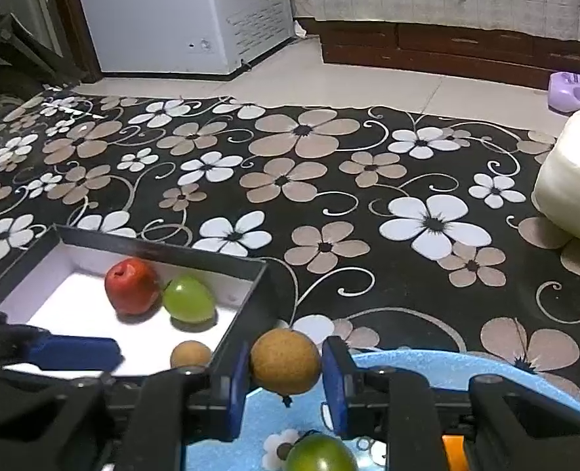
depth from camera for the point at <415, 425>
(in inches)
3.0 in.
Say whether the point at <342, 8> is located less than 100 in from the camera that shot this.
Yes.
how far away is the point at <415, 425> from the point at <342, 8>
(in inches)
72.1 in.
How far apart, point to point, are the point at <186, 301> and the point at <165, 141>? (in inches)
10.6 in.
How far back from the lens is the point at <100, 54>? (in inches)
84.4 in.
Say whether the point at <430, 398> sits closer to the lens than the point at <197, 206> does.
Yes.
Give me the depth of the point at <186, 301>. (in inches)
10.9 in.
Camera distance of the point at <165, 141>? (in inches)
19.6 in.
